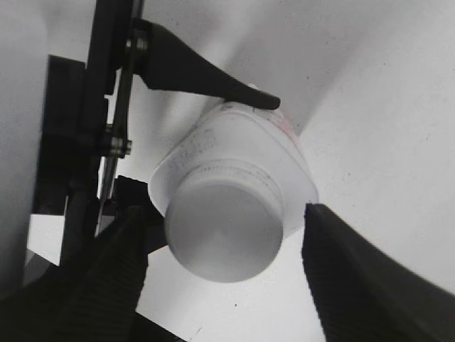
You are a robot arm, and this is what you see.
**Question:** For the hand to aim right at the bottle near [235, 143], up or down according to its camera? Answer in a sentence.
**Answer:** In the wrist camera frame, the gripper points at the bottle near [235, 143] by going up.

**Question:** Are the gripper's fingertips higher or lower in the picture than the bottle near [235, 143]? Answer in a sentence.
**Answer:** In the picture, the gripper's fingertips appear lower than the bottle near [235, 143].

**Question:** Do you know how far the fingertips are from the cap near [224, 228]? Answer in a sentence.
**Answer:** The gap between the jaw tips and the cap near [224, 228] is about 0.005 m.

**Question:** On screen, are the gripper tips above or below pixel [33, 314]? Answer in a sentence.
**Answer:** In the frame, the gripper tips are above pixel [33, 314].

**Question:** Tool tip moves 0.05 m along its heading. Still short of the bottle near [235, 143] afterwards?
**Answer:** no

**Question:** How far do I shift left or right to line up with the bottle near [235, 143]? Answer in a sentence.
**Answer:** The lateral shift required before the jaws line up with the bottle near [235, 143] is 0.004 m right.

